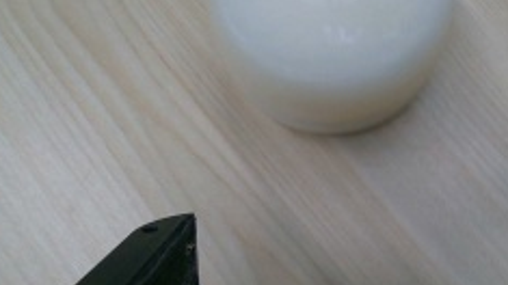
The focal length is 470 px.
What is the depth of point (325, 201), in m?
0.14
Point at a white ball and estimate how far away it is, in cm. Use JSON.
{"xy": [333, 16], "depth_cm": 10.8}
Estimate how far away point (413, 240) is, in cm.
14.1
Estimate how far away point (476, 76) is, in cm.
15.0
